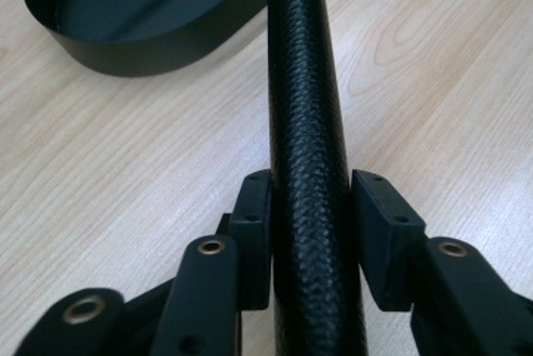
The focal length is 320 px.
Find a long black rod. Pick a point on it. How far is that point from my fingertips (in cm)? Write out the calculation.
Where the fingertips would meet: pixel (308, 199), depth: about 11.4 cm
Long black rod: pixel (319, 316), depth: about 7.8 cm
Ahead = object depth - fingertip depth = 7.8 - 11.4 = -3.6 cm
Right of the fingertips: about 0.0 cm
Down from the fingertips: about 2.6 cm
Straight-line distance = sqrt(ahead^2 + right^2 + down^2) = sqrt((-3.6)^2 + 0.0^2 + 2.6^2) = 4.4 cm
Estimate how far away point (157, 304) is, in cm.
6.6
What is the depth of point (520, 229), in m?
0.164
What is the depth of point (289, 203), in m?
0.092
